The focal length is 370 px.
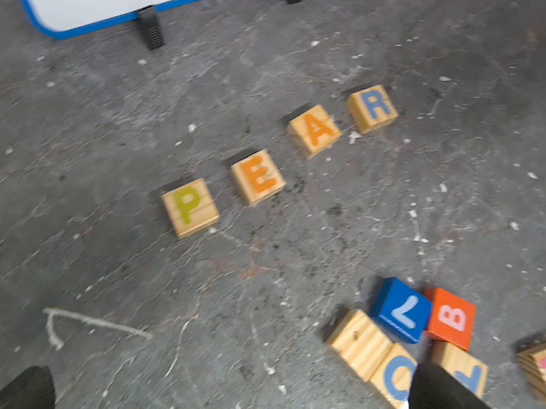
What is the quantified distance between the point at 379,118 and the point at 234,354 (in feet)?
0.657

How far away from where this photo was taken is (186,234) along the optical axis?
0.245 m

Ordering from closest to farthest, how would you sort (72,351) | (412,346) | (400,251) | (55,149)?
(72,351)
(55,149)
(412,346)
(400,251)

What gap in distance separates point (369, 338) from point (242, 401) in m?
0.089

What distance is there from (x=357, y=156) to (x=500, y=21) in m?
0.223

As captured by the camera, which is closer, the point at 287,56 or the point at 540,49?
the point at 287,56

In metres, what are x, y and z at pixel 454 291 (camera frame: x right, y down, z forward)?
(0.130, 0.058, 0.291)

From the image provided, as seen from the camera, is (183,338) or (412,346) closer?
(183,338)

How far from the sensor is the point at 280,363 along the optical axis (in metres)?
0.248

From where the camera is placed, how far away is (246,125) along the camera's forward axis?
0.956 ft

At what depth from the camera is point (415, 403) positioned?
0.103 m

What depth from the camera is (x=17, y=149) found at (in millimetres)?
244

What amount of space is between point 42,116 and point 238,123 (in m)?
0.148

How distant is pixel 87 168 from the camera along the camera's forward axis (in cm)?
25.2

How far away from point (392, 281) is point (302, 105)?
14.5 cm

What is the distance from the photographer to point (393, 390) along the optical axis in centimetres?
24.6

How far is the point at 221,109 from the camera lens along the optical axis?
0.290 m

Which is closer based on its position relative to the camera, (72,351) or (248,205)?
(72,351)

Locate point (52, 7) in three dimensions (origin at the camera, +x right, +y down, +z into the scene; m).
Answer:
(-0.158, -0.133, 0.240)

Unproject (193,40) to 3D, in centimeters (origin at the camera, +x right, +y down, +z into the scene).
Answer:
(-6.8, -13.1, 30.1)

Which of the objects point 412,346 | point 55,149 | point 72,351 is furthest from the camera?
point 412,346

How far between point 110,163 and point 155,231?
5.9cm

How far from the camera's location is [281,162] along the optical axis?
28.9cm
